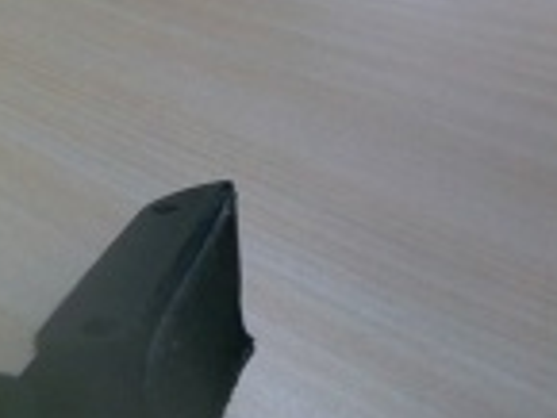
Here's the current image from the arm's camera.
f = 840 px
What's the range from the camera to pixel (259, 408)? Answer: 149 mm
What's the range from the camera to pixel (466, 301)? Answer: 152 mm
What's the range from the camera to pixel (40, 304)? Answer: 173 mm
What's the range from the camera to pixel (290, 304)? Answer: 160 mm
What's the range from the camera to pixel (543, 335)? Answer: 145 mm
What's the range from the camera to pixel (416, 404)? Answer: 142 mm
